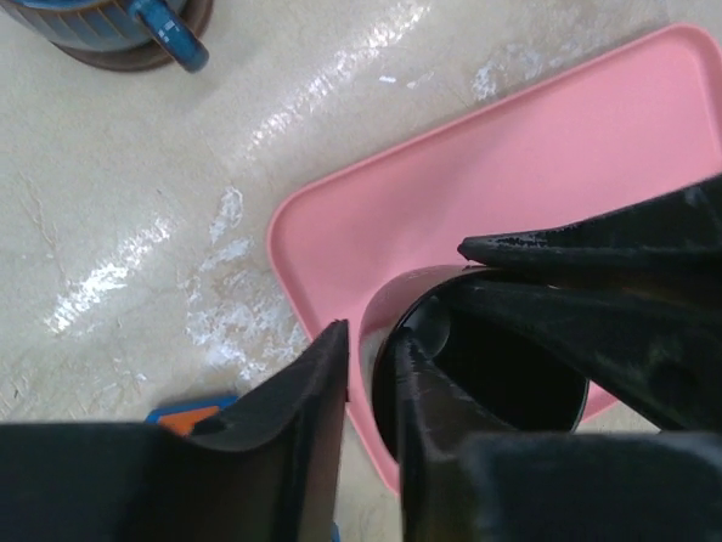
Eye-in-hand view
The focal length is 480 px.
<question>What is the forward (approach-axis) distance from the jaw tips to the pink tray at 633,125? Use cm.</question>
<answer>18.2 cm.</answer>
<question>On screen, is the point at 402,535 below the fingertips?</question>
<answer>Yes.</answer>
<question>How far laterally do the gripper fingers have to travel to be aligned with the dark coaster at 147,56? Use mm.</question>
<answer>Left by 116 mm.</answer>
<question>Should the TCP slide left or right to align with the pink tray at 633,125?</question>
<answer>Right.</answer>
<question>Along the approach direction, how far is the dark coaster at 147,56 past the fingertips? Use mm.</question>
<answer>151 mm.</answer>
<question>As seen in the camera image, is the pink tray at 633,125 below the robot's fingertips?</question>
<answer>No.</answer>
